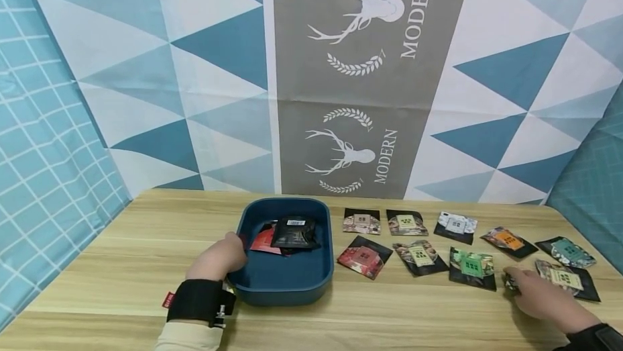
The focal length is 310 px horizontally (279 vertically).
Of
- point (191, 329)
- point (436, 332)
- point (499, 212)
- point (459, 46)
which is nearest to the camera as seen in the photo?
point (191, 329)

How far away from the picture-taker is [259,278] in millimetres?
513

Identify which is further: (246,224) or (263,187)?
(263,187)

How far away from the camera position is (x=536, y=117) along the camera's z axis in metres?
0.576

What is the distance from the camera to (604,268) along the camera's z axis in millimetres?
539

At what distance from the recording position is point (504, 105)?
574mm

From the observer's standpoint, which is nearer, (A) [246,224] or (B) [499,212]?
(A) [246,224]

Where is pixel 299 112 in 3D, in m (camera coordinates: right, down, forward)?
(-0.023, -0.140, 0.635)

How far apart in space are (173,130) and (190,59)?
167mm

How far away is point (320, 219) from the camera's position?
0.648 meters

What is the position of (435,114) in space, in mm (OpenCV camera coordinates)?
(244, -134, 606)

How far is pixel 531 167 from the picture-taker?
65.7cm

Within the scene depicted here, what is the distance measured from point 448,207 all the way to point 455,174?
3.61 inches

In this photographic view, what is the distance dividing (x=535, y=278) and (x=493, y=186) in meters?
0.317

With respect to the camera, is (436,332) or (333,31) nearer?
(436,332)

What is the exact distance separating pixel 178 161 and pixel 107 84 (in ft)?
0.655

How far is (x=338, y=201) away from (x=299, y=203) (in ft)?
0.471

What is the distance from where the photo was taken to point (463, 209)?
70.2 centimetres

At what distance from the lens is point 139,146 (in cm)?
68.9

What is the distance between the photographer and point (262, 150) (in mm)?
692

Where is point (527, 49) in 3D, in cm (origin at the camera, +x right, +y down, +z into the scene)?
(36.8, -23.9, 52.0)

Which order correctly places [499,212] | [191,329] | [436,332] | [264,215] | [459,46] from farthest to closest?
1. [499,212]
2. [264,215]
3. [459,46]
4. [436,332]
5. [191,329]

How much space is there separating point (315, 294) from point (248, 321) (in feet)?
0.352
